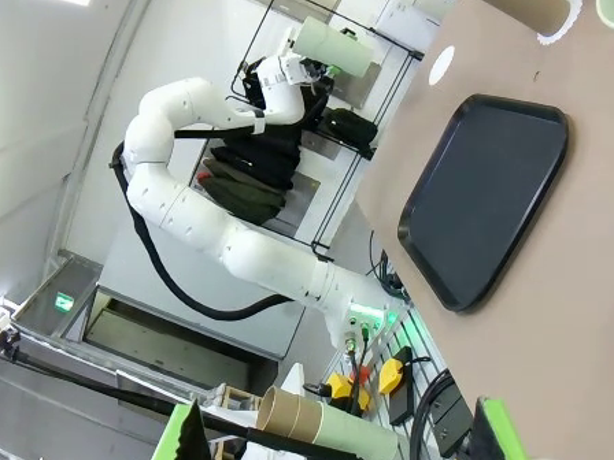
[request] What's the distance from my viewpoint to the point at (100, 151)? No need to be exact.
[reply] Roughly 438 cm from the viewpoint.
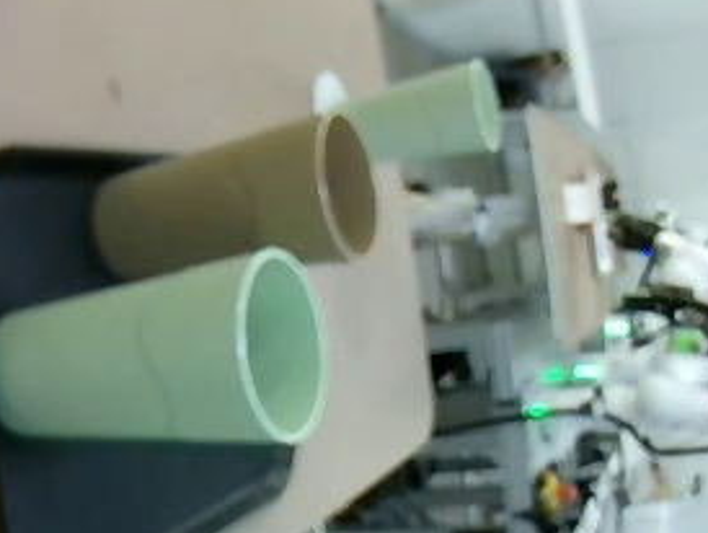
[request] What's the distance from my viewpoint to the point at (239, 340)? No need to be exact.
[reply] Roughly 38 cm from the viewpoint.
